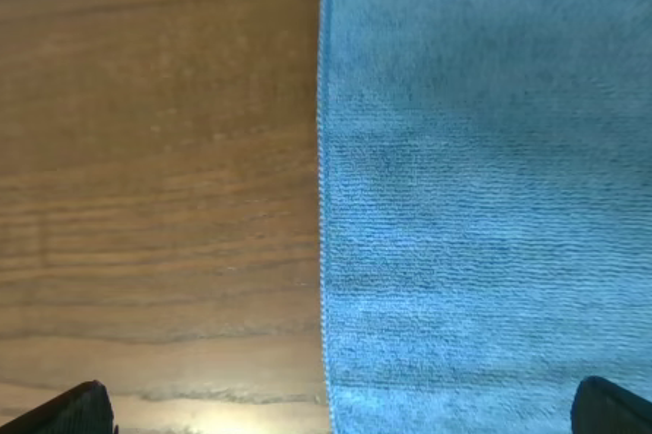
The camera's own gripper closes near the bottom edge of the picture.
What does the arm have to do, in the gripper's frame, to bring its fingertips to the blue cloth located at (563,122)?
Answer: Right 89 mm, up 38 mm, forward 116 mm.
